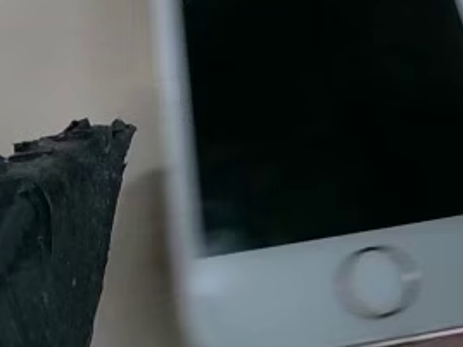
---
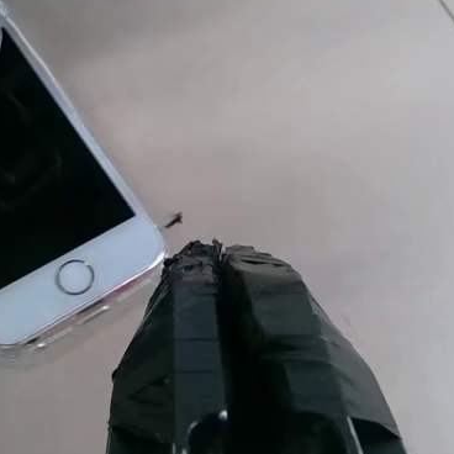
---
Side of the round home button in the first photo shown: right.
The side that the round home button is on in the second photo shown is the left.
